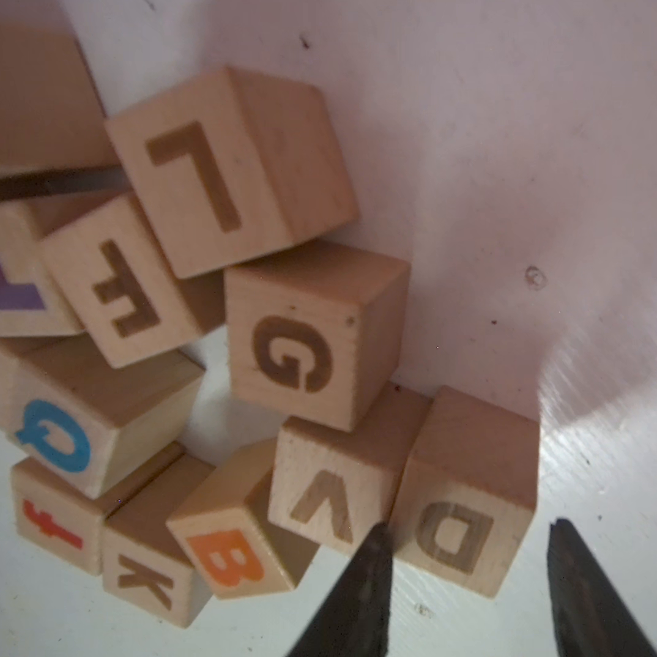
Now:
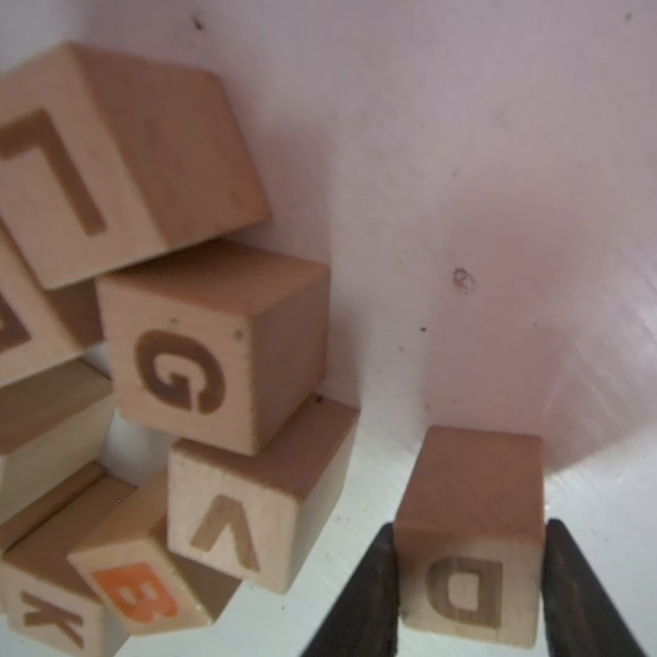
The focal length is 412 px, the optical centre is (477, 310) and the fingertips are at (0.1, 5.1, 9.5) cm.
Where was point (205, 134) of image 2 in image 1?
[315, 143]
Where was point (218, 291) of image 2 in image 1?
[327, 282]
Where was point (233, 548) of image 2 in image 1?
[330, 520]
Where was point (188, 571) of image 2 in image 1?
[275, 538]
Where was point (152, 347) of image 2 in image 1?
[269, 332]
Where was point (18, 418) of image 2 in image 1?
[125, 396]
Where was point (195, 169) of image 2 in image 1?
[309, 174]
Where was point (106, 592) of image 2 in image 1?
[199, 556]
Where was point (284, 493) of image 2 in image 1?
[382, 470]
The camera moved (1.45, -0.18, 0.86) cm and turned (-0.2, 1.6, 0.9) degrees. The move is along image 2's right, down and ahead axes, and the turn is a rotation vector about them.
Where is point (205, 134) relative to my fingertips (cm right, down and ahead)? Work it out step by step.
Same point in image 1: (315, 143)
Lens distortion: small
With the camera's turn undone = (315, 143) rotated by (0.2, -1.6, -0.9) degrees = (299, 142)
Parallax in x = 299 - 205 = 94 px
Pixels from centre = 299 - 477 = -178 px
Depth = (focal length * move right - pixels from centre * move ahead) / parallax = (412 * 1.45 - (-178) * 0.86) / 94 = (597.4 - (-153.08)) / 94 = 750.48 / 94 = 8.0 cm
Right of the camera: about -5.3 cm
Down from the camera: about -3.2 cm
From the fingertips = (right, down, depth) - fingertips = (-5.3, -3.2, 8.0) - (0.1, 5.1, 9.5) = (-5.4, -8.3, -1.5) cm
Between the fingers? no
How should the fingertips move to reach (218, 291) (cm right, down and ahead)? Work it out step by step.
Same point in image 1: (327, 282)
Lens distortion: small
With the camera's turn undone = (327, 282) rotated by (0.2, -1.6, -0.9) degrees = (313, 283)
Parallax in x = 313 - 218 = 95 px
Pixels from centre = 313 - 477 = -164 px
Depth = (focal length * move right - pixels from centre * move ahead) / parallax = (412 * 1.45 - (-164) * 0.86) / 95 = (597.4 - (-141.04)) / 95 = 738.44 / 95 = 7.8 cm
Right of the camera = (x - centre x) * depth / focal length = (218 - 477) * 7.8 / 412 = -4.9 cm
Down from the camera = (y - centre y) * depth / focal length = (291 - 310) * 7.8 / 412 = -0.4 cm
From the fingertips = (right, down, depth) - fingertips = (-4.9, -0.4, 7.8) - (0.1, 5.1, 9.5) = (-5.0, -5.5, -1.7) cm
Between the fingers? no
